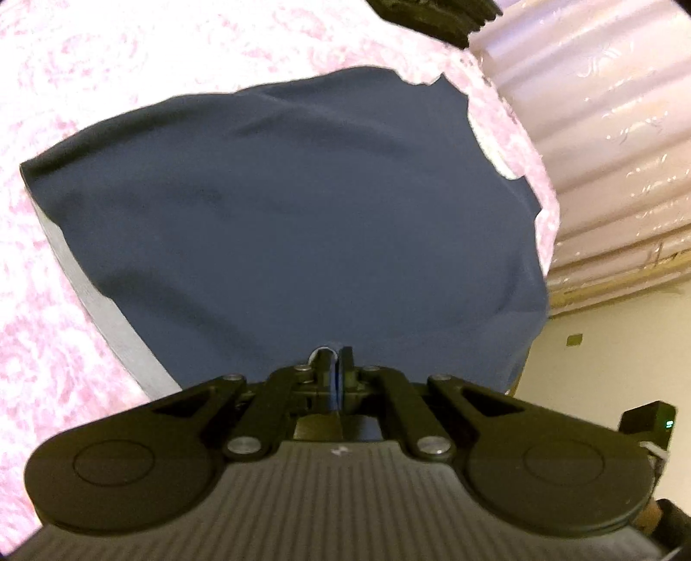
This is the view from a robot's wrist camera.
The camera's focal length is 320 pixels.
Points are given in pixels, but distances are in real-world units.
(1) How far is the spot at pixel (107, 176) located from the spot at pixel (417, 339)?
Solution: Around 24.0 centimetres, point to point.
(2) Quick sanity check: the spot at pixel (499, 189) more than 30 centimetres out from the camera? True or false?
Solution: true
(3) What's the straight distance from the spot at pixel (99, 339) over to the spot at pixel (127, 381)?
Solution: About 2.7 centimetres.
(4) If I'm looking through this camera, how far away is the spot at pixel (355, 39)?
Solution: It's about 36.2 centimetres away.
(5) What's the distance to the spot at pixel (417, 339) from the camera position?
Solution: The camera is 24.1 centimetres from the spot at pixel (417, 339).
